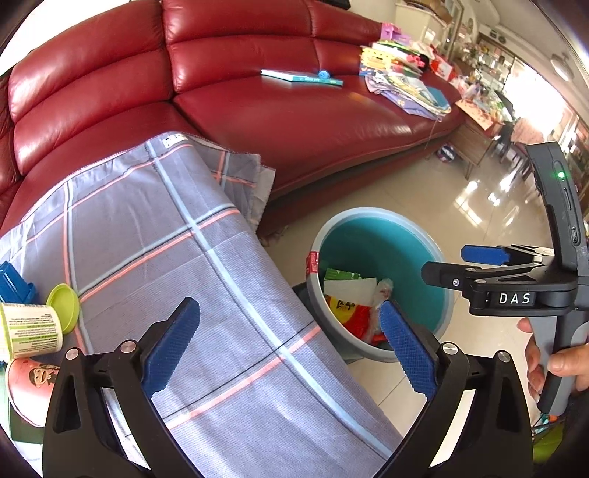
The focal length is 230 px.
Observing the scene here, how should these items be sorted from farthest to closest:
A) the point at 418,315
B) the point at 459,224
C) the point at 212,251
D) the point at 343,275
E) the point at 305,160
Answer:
1. the point at 459,224
2. the point at 305,160
3. the point at 343,275
4. the point at 418,315
5. the point at 212,251

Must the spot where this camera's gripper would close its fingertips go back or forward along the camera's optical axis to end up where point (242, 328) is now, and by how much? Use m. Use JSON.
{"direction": "forward", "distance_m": 0.040}

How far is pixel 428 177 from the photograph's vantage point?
1222mm

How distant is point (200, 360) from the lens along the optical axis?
0.150 meters

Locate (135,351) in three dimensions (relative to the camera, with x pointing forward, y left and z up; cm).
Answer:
(6.1, 5.5, -4.1)

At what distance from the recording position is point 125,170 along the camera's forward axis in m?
0.262

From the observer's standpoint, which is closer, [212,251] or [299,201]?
[212,251]

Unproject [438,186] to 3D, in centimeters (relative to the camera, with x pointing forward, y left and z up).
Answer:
(118.5, -95.5, 33.3)

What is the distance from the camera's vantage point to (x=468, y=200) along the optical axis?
118.3cm

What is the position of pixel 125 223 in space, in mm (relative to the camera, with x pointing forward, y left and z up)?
(213, 188, 19)

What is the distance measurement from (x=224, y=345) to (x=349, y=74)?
4.472 feet

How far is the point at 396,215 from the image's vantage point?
339 millimetres

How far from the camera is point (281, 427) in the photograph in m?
0.127

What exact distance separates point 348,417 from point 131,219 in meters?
0.294

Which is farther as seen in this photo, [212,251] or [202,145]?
[202,145]

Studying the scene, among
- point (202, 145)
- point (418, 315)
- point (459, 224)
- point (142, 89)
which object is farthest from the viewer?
point (459, 224)

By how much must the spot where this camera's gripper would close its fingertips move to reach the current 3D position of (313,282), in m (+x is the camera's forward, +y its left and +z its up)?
(0.127, -0.029, -0.015)

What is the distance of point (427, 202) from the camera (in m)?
1.070

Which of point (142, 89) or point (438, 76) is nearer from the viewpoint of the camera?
point (142, 89)

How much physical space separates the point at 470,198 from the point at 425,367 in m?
1.723

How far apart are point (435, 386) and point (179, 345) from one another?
101 mm

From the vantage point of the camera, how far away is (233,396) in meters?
0.138

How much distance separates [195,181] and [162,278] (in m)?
0.130

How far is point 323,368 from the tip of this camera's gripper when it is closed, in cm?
7.8

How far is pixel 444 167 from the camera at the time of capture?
1.360 metres

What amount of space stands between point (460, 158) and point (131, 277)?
7.132 feet

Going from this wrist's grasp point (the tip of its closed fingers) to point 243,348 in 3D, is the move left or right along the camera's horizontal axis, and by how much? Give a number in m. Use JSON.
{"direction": "left", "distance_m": 0.034}
